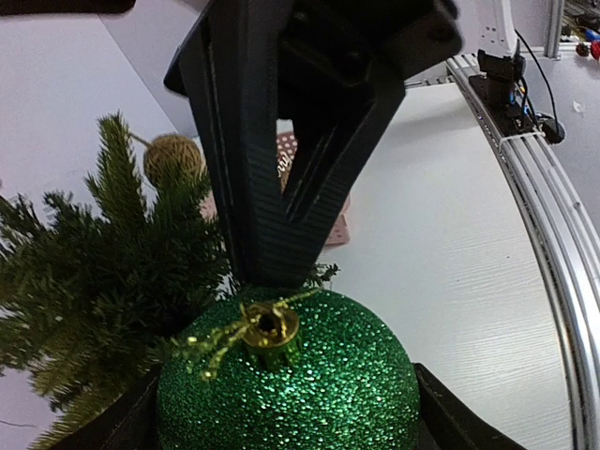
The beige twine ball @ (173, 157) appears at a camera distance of 24.1 centimetres.
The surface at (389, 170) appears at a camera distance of 54.1 centimetres.
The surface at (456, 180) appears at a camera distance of 48.2 centimetres.
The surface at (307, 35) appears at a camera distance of 8.4 centimetres.
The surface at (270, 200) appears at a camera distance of 7.6 centimetres.
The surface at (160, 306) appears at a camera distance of 17.4 centimetres.
